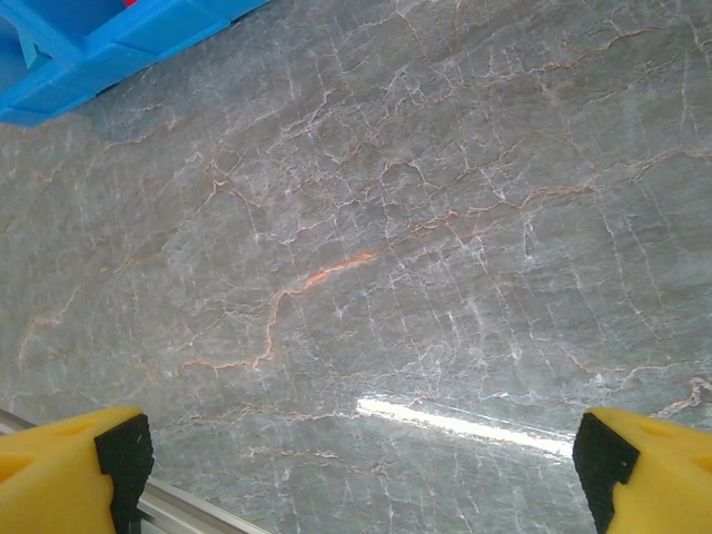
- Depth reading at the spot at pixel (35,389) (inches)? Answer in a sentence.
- The camera depth at the spot at pixel (35,389) is 18.9 in.
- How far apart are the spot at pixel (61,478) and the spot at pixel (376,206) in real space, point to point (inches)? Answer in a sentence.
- The distance separating the spot at pixel (61,478) and the spot at pixel (376,206) is roughly 7.5 in.
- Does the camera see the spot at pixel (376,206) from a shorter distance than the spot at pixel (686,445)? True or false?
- False
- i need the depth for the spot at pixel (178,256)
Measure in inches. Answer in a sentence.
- The range from the camera to the spot at pixel (178,256) is 13.1 in.
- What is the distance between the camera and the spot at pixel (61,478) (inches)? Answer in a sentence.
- The range from the camera to the spot at pixel (61,478) is 2.6 in.
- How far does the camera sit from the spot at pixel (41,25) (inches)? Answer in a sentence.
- The camera's distance to the spot at pixel (41,25) comes out to 10.4 in.
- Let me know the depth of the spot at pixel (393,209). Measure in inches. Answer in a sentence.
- The camera is separated from the spot at pixel (393,209) by 9.2 in.
